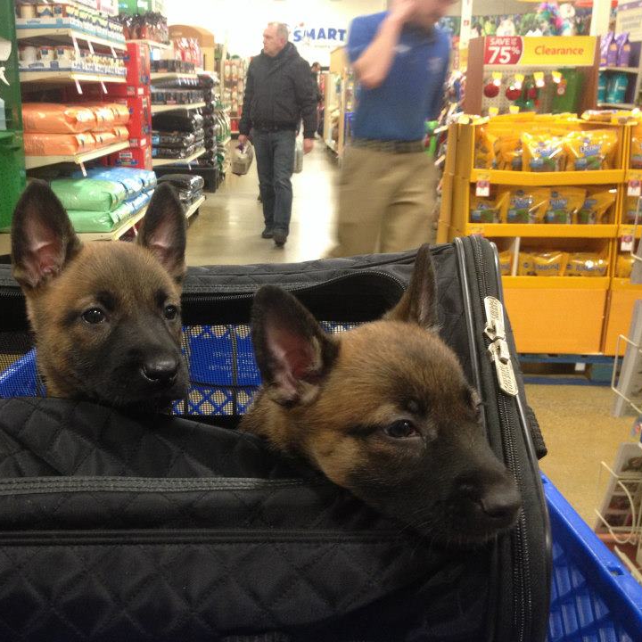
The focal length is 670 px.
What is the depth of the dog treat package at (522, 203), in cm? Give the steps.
Edges: (501, 205), (549, 205)
Actual size ≈ 25.9 cm
Apparent size = 549 - 501 = 48 px
Depth = focal length × actual size / apparent size = 670 × 25.9 / 48 = 361.5 cm
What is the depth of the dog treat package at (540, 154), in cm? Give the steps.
Edges: (522, 152), (565, 152)
Actual size ≈ 22.8 cm
Apparent size = 565 - 522 = 43 px
Depth = focal length × actual size / apparent size = 670 × 22.8 / 43 = 355.3 cm
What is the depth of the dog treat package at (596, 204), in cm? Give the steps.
Edges: (576, 212), (615, 211)
Actual size ≈ 21.0 cm
Apparent size = √((615 - 576)² + (212 - 211)²) = 39 px
Depth = focal length × actual size / apparent size = 670 × 21.0 / 39 = 360.8 cm
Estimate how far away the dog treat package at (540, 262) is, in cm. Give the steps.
Edges: (518, 264), (567, 264)
Actual size ≈ 27.8 cm
Apparent size = 567 - 518 = 49 px
Depth = focal length × actual size / apparent size = 670 × 27.8 / 49 = 380.1 cm
